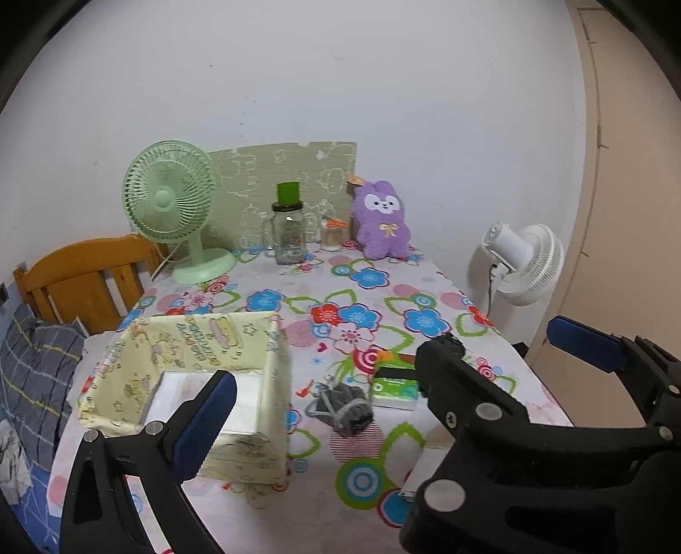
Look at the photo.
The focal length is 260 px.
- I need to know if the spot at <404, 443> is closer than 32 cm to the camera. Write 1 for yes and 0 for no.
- 1
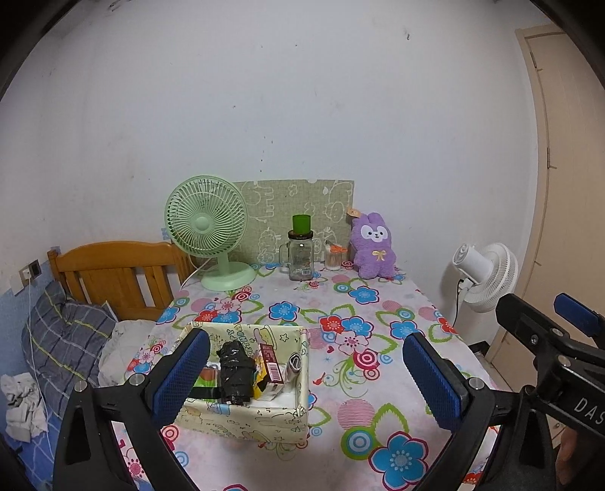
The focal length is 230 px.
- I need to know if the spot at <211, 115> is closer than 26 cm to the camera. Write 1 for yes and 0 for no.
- 0
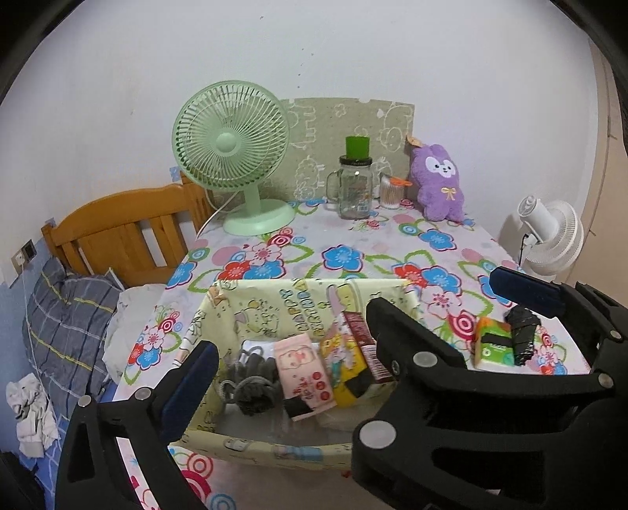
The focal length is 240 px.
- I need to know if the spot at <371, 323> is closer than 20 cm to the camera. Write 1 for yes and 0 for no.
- 1
